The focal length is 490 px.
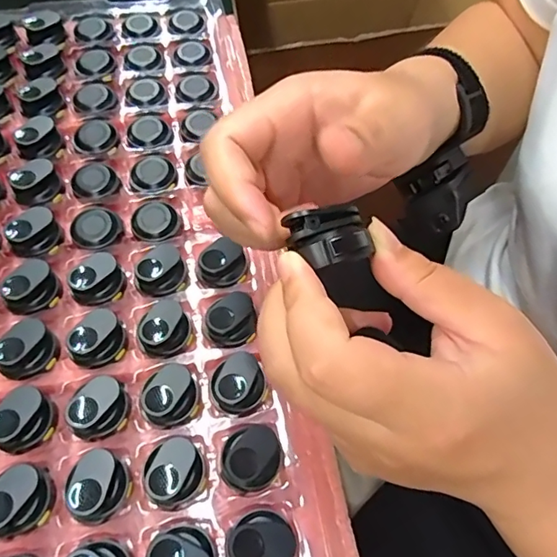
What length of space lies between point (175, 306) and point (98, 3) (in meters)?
0.29

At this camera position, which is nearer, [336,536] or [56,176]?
[336,536]

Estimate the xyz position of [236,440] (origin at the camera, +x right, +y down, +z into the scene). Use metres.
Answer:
(-0.021, 0.080, 0.243)

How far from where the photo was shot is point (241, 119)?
0.19m

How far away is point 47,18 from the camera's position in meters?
0.38

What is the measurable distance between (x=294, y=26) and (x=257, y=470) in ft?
3.21

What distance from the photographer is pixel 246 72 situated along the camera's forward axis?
1.267 ft

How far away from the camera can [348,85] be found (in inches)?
7.75

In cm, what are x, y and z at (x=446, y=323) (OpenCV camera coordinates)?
(5.8, 1.6, 17.0)

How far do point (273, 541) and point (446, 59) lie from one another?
0.864 ft

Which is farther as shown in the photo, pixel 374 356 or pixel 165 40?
pixel 165 40

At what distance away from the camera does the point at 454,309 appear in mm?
170

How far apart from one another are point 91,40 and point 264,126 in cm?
26.7

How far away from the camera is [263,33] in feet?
3.26

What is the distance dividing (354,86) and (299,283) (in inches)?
3.60

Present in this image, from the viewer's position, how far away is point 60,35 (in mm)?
378

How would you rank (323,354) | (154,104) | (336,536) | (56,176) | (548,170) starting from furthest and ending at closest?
(154,104)
(56,176)
(548,170)
(336,536)
(323,354)

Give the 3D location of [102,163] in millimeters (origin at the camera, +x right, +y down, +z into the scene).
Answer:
(-117, -77, 326)

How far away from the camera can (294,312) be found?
151 mm

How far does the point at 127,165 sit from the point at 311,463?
219 mm

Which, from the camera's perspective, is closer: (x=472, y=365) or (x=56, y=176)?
(x=472, y=365)

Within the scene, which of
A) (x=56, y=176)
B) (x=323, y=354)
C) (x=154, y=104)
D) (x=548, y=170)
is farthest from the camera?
(x=154, y=104)

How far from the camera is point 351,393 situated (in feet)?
0.46
